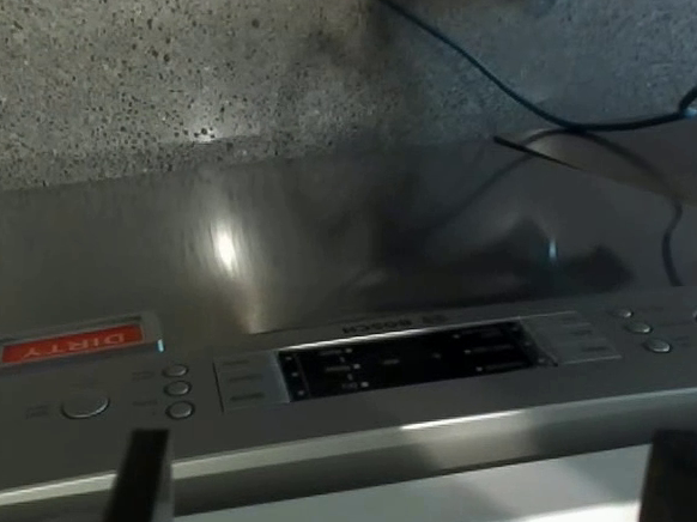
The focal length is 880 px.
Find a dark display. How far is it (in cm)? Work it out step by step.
Location: (373, 364)
Endpoints: (284, 376), (531, 343)
Span in pixels = sqrt((531 - 284)^2 + (376 - 343)^2) = 249 px
True span ≈ 11.6 cm
Distance = focal length * true span / span in pixels = 880 * 11.6 / 249 = 41.0 cm
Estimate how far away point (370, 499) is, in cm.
34.3
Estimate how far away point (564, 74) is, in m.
1.108
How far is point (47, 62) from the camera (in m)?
1.041
